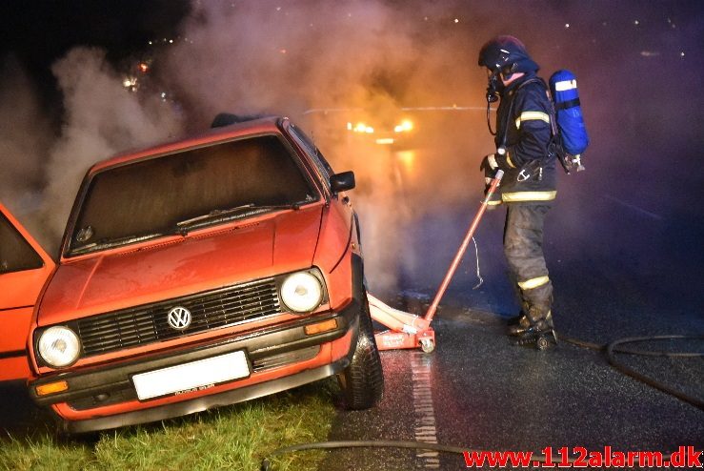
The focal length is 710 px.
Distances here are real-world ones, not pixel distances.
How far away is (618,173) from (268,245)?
12.6 meters

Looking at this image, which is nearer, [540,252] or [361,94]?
[540,252]

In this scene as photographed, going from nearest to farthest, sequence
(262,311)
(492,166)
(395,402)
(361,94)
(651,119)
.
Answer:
(262,311) < (395,402) < (492,166) < (361,94) < (651,119)

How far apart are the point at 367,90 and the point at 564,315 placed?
10.8m

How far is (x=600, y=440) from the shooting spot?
11.8 feet

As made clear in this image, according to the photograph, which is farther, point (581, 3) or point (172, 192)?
point (581, 3)

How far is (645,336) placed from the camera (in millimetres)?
5074

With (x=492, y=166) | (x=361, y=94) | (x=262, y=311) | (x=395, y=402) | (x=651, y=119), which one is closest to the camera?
(x=262, y=311)

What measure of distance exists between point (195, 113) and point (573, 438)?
1344 centimetres

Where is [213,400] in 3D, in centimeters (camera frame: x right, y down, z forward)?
(-71, 85, 366)

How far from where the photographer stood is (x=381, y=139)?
16484mm

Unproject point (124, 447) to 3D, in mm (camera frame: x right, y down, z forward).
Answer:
(-1318, 1227, 4137)

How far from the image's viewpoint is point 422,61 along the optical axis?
682 inches

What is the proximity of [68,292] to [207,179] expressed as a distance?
1153 mm

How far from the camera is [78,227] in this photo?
454cm

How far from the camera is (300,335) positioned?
357 centimetres

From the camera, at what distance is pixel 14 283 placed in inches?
180

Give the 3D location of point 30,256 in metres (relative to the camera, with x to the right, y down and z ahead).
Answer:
(-2.10, 0.14, 4.67)

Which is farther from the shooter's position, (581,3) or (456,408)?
(581,3)

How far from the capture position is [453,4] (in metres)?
19.6

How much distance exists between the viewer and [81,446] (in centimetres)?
441

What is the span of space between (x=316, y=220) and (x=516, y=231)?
1741 mm

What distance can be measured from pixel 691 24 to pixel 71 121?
16679 mm
